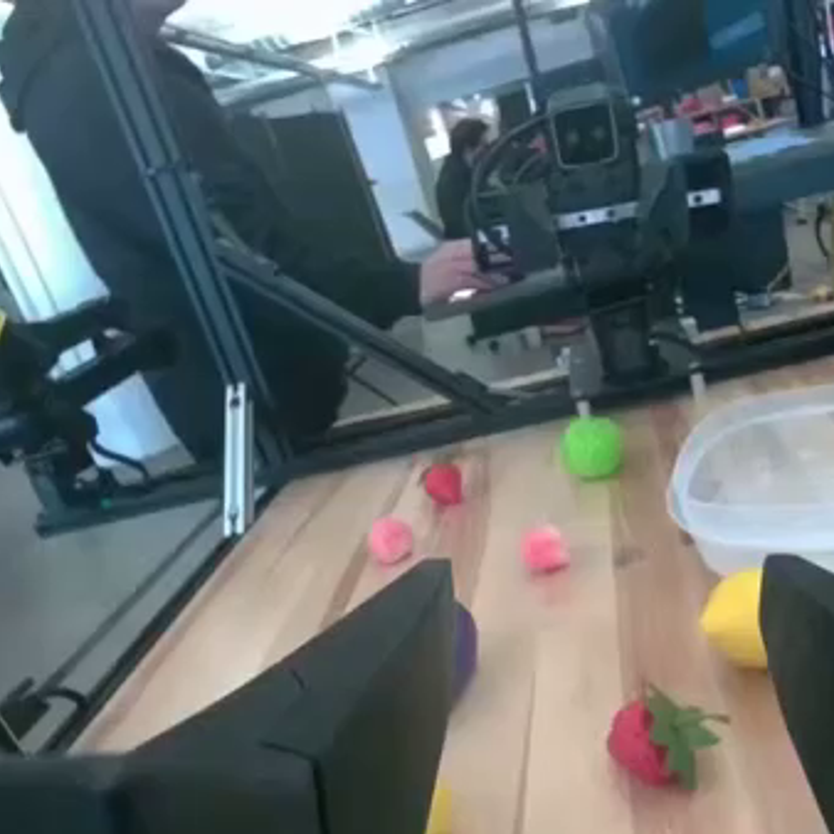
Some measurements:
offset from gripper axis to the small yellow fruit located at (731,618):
right 7.5 centimetres; down 13.7 centimetres
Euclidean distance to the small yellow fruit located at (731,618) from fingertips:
25.9 centimetres
